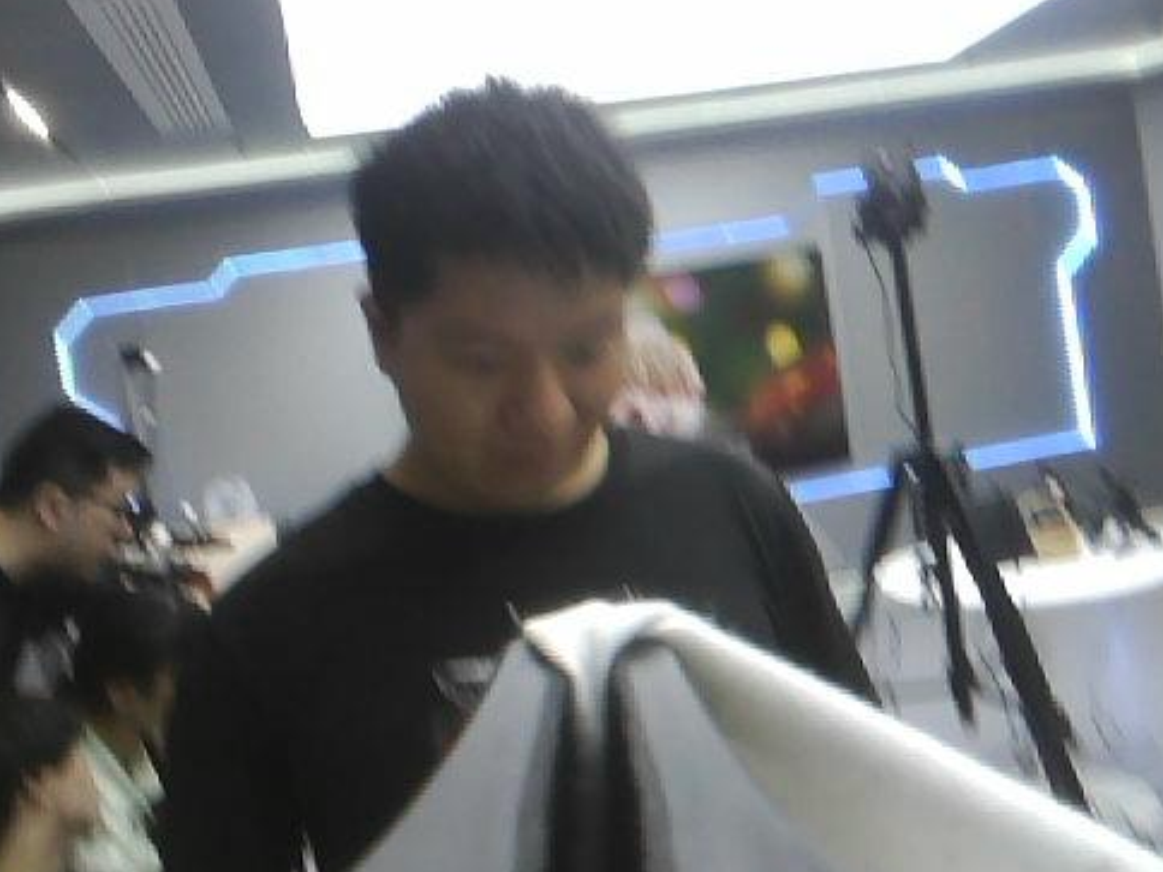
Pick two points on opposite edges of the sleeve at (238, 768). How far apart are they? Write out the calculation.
True size ≈ 6.3 cm
Endpoints: (164, 768), (289, 768)
Size in the image = 289 - 164 = 125 px
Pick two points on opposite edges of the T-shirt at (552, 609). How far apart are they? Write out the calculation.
True size ≈ 34.9 cm
Endpoints: (170, 751), (799, 519)
Size in the image = √((799 - 170)² + (751 - 519)²) = 670 px
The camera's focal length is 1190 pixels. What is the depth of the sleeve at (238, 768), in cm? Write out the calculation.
Distance = focal length · true size / size in the image = 1190 · 6.3 / 125 = 60.0 cm
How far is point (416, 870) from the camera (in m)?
0.08
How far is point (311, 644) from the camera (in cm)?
56.6
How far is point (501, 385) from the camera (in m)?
0.54
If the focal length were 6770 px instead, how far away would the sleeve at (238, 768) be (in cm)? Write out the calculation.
Distance = focal length · true size / size in the image = 6770 · 6.3 / 125 = 341.2 cm
